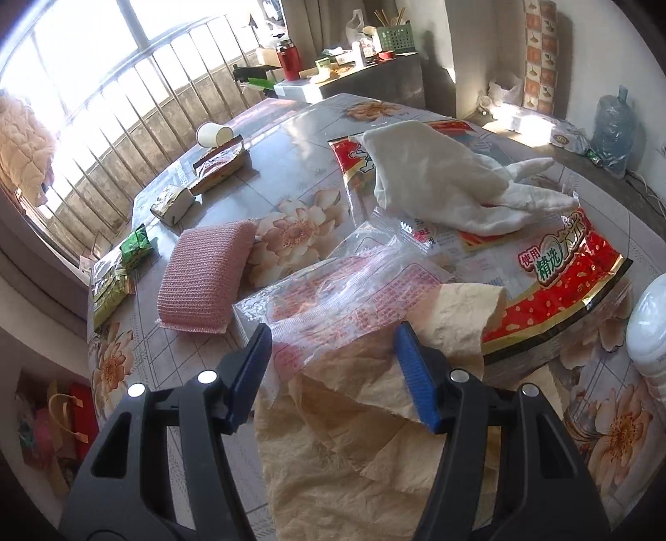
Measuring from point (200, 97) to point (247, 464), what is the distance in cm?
210.8

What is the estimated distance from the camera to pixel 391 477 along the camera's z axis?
0.09m

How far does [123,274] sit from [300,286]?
28.6cm

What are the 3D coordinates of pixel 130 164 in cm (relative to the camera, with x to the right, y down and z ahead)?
(-152.6, -74.9, 135.0)

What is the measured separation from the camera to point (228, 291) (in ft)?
0.58

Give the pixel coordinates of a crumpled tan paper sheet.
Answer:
(354, 457)

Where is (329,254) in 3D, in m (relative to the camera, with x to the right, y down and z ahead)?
(-0.004, -0.008, 0.197)

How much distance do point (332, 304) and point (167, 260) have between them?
0.794ft

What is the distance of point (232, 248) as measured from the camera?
0.638 feet

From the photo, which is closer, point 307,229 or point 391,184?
point 391,184

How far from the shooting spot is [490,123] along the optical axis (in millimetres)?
1023

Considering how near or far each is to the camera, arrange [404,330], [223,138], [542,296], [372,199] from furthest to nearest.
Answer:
1. [223,138]
2. [372,199]
3. [542,296]
4. [404,330]

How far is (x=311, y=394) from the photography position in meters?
0.12

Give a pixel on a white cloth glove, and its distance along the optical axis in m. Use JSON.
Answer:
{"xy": [437, 187], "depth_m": 0.174}

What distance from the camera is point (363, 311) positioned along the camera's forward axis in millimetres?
119

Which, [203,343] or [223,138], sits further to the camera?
[223,138]

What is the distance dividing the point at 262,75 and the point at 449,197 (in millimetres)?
1457

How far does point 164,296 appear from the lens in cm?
18.4

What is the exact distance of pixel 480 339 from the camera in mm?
85
